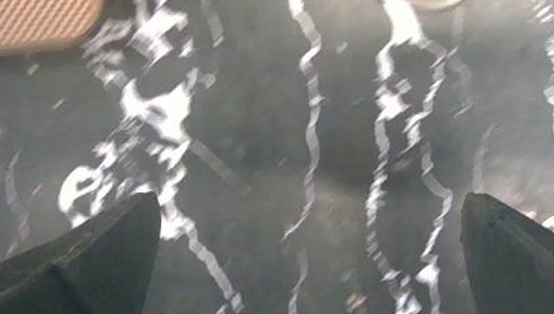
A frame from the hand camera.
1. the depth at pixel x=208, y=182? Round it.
25cm.
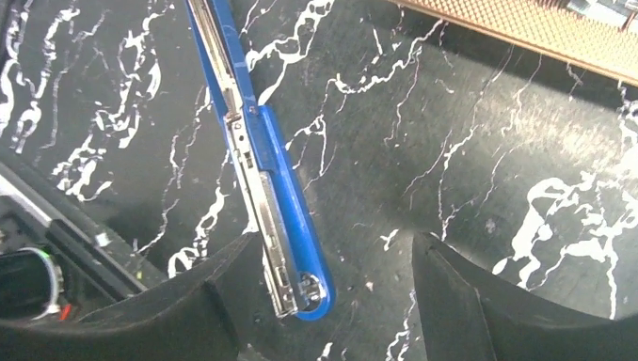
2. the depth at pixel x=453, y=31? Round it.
24cm.
